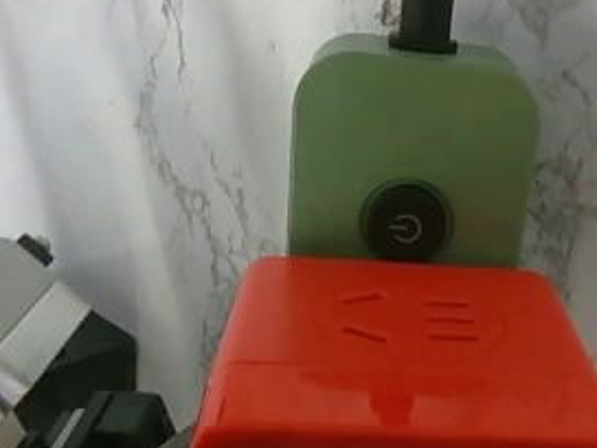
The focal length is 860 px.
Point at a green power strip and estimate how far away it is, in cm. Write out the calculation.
Location: (413, 146)
Endpoints: (292, 143), (533, 156)
Size in pixels = sqrt((533 - 292)**2 + (156 - 143)**2) = 241 px
Real size ~ 4.2 cm
Depth = focal length * real size / size in pixels = 860 * 4.2 / 241 = 15.0 cm
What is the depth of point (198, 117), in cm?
24.3
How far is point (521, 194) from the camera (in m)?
0.153
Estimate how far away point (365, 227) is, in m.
0.154
